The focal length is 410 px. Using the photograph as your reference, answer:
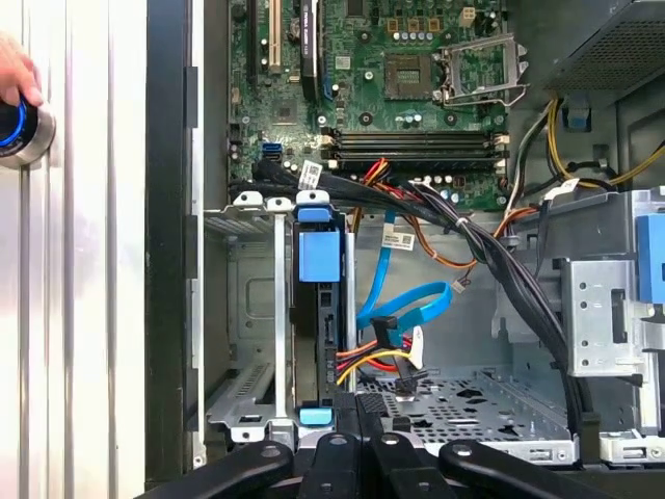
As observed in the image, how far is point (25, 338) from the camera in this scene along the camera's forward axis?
0.373m

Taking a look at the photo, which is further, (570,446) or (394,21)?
(394,21)

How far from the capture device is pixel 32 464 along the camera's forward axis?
36.9 cm

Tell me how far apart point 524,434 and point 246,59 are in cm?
35.5

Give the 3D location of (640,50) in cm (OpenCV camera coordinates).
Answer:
(21.1, -13.9, 27.8)

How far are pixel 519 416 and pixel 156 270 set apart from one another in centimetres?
24.0

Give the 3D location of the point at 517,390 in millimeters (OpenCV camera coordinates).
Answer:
(153, 111, 333)

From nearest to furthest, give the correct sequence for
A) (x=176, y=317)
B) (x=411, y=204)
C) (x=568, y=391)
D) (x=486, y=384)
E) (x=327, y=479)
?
(x=327, y=479) < (x=176, y=317) < (x=568, y=391) < (x=411, y=204) < (x=486, y=384)

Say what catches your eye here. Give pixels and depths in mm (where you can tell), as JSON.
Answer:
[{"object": "blue flat wire", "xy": [410, 308]}, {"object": "disk", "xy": [326, 320], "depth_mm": 223}]

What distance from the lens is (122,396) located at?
0.373m

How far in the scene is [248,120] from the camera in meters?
0.361

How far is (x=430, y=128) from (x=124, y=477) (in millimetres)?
418

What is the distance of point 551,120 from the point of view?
347mm

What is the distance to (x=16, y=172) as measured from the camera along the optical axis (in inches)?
14.88

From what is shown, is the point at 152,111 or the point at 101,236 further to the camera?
the point at 101,236

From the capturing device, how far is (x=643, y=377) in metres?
0.216

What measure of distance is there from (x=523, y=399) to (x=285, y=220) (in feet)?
0.729

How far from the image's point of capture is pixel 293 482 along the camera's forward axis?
0.341 feet
